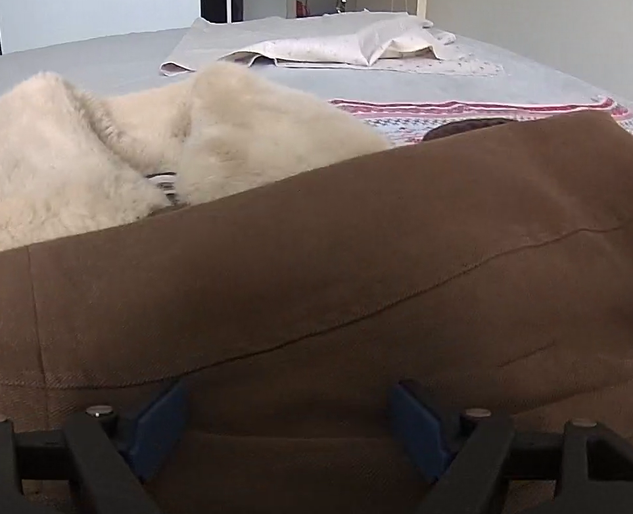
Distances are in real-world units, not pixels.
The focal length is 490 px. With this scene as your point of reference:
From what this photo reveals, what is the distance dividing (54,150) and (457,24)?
1.867m

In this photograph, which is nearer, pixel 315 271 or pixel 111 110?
pixel 315 271

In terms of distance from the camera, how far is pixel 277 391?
147 mm

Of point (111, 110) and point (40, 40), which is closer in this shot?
point (111, 110)

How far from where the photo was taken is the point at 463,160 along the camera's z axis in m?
0.218

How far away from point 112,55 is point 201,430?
884mm

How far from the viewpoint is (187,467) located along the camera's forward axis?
0.127 m

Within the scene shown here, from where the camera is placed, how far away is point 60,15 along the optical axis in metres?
1.608

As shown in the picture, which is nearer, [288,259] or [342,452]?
[342,452]

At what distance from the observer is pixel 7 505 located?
2.21 inches

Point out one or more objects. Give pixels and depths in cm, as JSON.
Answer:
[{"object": "cream fleece collar", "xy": [88, 175], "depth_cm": 24.2}, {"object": "large brown jacket", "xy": [298, 280], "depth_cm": 16.8}, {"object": "pale folded sheet", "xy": [318, 46], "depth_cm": 67.6}]

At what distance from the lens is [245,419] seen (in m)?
0.139

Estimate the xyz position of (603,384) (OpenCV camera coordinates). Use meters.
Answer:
(0.107, 0.046, 0.156)

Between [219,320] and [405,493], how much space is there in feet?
0.263

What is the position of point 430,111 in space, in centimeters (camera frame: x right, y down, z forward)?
(12.3, -15.6, 50.2)

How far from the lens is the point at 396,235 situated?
0.606 feet

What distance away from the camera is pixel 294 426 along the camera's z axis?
140 millimetres

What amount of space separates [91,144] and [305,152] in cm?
13.1
